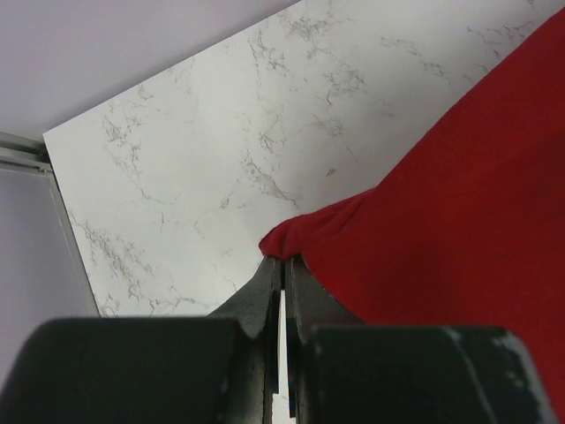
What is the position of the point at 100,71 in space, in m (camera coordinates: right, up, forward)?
(-0.186, 0.140, 0.340)

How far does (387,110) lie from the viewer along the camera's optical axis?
324mm

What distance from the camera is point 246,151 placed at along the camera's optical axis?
34.9 centimetres

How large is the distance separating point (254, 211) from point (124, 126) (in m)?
0.175

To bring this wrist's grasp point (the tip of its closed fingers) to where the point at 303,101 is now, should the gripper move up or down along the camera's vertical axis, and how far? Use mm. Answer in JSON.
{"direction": "up", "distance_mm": 129}

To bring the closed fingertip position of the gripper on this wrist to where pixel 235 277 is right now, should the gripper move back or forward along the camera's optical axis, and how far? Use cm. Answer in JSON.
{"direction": "forward", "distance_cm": 19.8}

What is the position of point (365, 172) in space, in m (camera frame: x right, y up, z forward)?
(0.074, 0.038, 0.326)

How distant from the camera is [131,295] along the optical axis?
36.9 cm

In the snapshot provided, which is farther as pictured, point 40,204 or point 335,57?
point 40,204

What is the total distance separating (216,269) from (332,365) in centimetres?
33.1

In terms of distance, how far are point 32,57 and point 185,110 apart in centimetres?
13.4

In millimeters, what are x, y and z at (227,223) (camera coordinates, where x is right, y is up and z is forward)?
(-61, -10, 351)

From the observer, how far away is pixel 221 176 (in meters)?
0.353

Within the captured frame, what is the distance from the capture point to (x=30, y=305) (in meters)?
0.357

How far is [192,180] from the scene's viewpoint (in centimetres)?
35.9

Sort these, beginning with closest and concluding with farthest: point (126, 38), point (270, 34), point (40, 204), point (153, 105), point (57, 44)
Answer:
point (57, 44)
point (126, 38)
point (270, 34)
point (153, 105)
point (40, 204)

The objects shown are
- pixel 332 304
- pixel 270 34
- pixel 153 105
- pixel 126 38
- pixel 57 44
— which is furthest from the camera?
pixel 153 105

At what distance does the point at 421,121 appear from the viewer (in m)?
0.318

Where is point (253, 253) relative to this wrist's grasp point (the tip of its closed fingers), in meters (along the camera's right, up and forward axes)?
(-0.032, -0.022, 0.195)

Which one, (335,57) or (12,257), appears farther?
(12,257)

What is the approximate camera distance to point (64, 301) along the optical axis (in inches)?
15.55

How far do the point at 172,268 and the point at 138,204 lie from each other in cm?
7.9

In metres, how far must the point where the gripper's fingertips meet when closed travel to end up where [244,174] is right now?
0.211

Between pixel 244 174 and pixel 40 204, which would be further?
pixel 40 204

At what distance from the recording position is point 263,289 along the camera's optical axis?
98mm

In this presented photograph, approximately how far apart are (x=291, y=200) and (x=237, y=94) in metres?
0.123

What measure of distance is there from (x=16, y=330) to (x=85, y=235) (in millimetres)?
109
